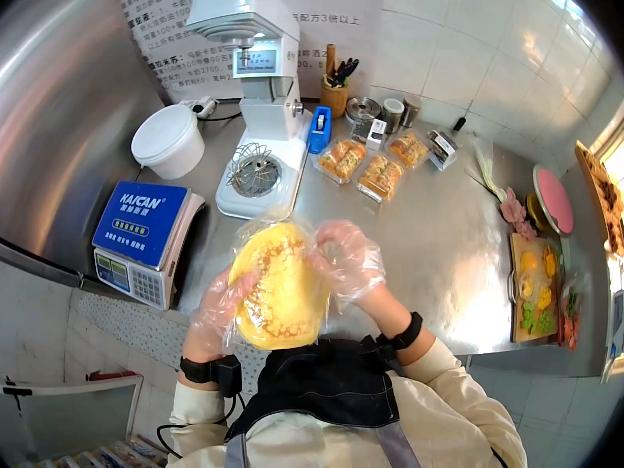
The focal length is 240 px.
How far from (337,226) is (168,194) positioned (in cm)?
47.7

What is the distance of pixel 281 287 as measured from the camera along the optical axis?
11.97 inches

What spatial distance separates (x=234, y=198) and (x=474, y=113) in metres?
0.912

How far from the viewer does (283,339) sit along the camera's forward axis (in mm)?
303

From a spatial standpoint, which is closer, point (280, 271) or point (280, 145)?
point (280, 271)

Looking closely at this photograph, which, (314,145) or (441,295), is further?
(314,145)

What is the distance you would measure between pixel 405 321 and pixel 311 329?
0.450 feet

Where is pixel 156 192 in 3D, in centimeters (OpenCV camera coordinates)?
(-42.3, -11.5, 55.1)

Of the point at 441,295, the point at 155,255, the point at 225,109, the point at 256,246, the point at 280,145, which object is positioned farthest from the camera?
the point at 225,109

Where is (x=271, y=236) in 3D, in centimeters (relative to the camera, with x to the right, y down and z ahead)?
(-5.2, 0.3, 30.4)

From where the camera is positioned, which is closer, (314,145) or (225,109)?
(314,145)

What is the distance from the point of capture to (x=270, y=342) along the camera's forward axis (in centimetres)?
29.2

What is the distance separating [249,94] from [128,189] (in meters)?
0.461

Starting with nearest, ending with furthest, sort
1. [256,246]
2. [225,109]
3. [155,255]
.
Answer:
[256,246] < [155,255] < [225,109]

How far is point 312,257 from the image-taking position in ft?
1.061

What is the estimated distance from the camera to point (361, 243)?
0.309 m

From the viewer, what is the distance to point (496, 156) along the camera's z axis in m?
0.936

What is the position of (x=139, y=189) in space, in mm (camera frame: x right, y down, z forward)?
(-503, -132, 560)

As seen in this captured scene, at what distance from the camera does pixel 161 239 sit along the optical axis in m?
0.499

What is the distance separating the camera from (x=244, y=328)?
293 mm

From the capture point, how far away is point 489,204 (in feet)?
2.145

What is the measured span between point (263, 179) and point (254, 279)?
396mm

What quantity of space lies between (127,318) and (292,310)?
1.603 m
